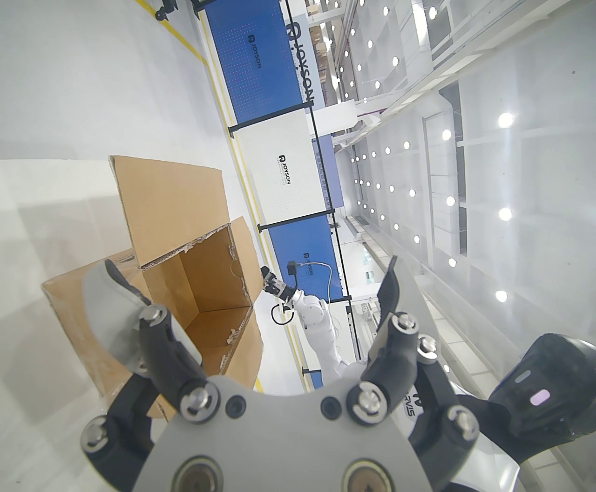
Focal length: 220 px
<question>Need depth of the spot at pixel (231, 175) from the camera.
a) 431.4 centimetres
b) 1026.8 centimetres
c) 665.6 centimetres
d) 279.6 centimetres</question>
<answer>d</answer>
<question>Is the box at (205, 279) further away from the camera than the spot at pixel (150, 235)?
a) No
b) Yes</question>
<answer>b</answer>
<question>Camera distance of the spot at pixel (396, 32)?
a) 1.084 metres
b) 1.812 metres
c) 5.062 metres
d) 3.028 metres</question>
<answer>c</answer>
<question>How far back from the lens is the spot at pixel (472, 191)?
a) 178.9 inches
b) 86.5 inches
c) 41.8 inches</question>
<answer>a</answer>
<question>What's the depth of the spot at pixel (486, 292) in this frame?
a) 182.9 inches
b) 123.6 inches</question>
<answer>a</answer>
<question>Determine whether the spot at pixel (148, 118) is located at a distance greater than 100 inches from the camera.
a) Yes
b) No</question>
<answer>b</answer>
